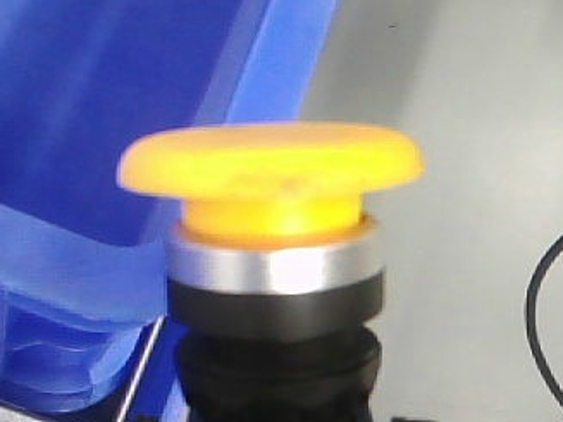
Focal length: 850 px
- how long is the yellow button near (259, 186)
In metres, please. Round it. Digits only.
= 0.03
- Estimate the camera's range to the yellow button near (259, 186). In metres, please. Round it. Digits only.
= 0.10
